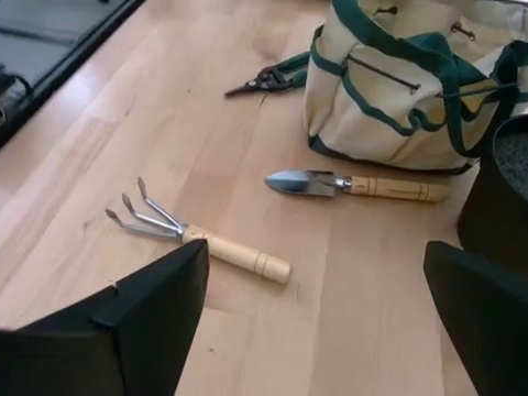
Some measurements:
Operator: If the bag at pixel (429, 66) were knocked straight sideways toward the farther of the photo's left and right edges, which edge would it head for, left or right?
Robot: Left
Operator: If the camera swivels sideways, in which direction, right or left, does the black pot at pixel (510, 232) get centred before it is lost?
Robot: Right
Operator: The bag at pixel (429, 66) would fall on which page of a book spread, right or left, if the image is printed as-is?
Robot: Right
Operator: If the black pot at pixel (510, 232) were nudged toward the picture's centre line, which way would it travel, right or left?
Robot: Left
